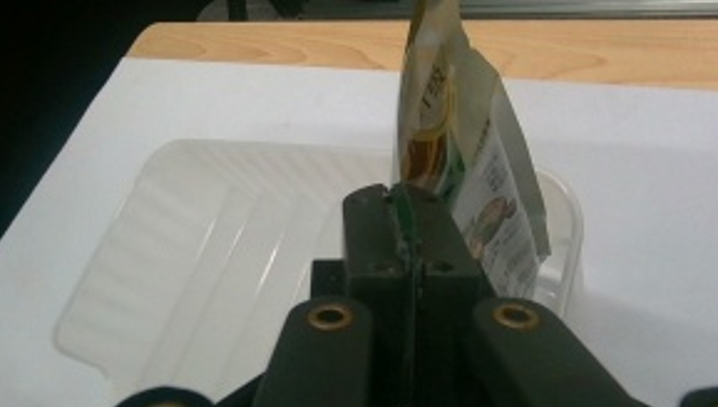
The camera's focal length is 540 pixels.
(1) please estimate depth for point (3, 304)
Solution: About 0.464 m.
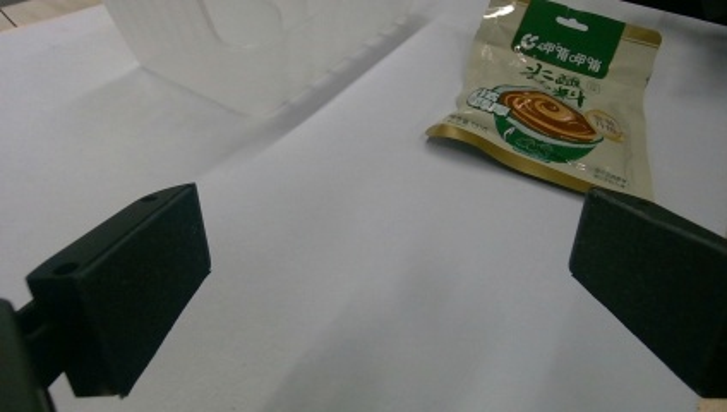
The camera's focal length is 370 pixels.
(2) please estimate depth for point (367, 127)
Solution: About 0.239 m.
